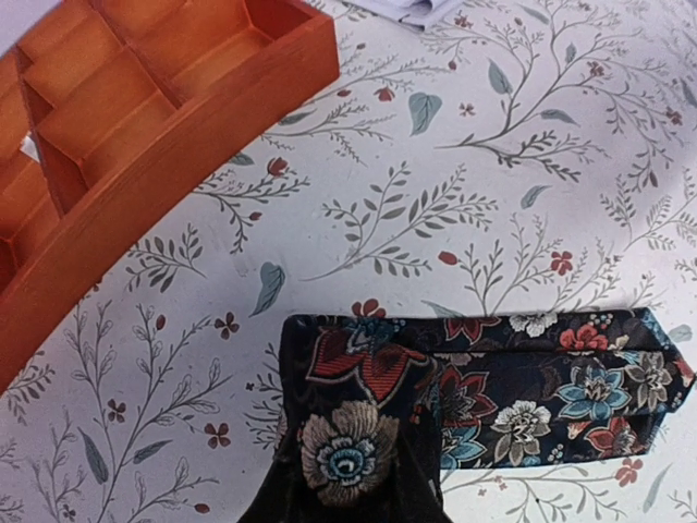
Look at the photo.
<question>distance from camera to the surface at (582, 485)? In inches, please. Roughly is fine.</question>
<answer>5 in.</answer>
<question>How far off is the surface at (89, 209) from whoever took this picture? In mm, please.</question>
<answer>146 mm.</answer>
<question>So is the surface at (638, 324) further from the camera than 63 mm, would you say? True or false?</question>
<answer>True.</answer>
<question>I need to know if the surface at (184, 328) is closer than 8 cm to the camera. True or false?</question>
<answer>False.</answer>
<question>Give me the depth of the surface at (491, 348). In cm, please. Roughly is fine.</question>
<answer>16 cm.</answer>
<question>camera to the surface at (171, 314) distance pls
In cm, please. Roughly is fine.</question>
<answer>18 cm.</answer>
